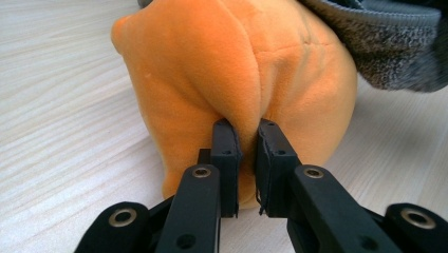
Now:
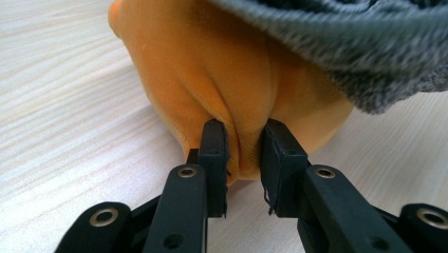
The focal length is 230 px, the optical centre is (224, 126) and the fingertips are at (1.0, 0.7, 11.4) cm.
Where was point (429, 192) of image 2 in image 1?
[414, 191]
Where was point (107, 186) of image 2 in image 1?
[102, 204]
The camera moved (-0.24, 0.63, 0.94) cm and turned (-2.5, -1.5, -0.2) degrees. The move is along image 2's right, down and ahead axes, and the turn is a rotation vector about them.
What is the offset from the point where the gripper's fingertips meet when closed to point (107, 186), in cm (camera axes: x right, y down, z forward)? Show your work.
Same point in image 1: (102, 204)
Lens distortion: small
Without the rotation = (102, 204) rotated by (2.5, 1.5, 0.2) degrees = (111, 192)
Parallax in y = 192 - 186 = 6 px, too small to triangulate
Estimated depth ≈ 12.9 cm
Right of the camera = (x - centre x) · depth / focal length = (107 - 224) · 12.9 / 230 = -6.6 cm
Down from the camera = (y - centre y) · depth / focal length = (186 - 126) · 12.9 / 230 = 3.4 cm
Offset = (right, down, depth) - fingertips = (-6.6, 3.4, 12.9) - (1.0, 0.7, 11.4) = (-7.6, 2.7, 1.5) cm
If I closed now, would that point be between the fingertips? no
